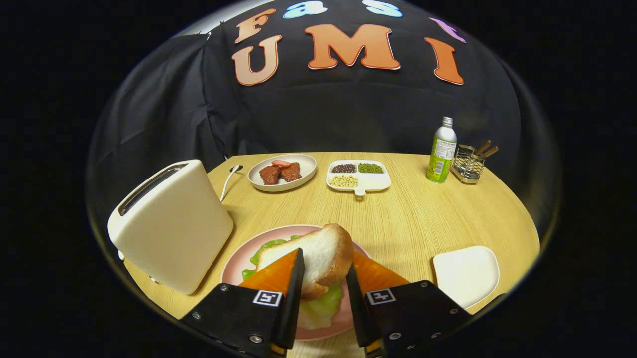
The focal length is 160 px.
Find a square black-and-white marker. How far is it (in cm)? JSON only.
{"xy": [268, 299], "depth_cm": 5.9}
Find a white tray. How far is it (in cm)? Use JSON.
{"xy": [374, 182], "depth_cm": 41.0}
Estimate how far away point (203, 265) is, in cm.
17.7
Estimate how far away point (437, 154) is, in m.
0.357
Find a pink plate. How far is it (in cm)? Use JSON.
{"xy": [237, 264], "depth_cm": 18.6}
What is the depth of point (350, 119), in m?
0.636
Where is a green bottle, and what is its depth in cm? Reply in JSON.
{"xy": [445, 139], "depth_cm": 31.5}
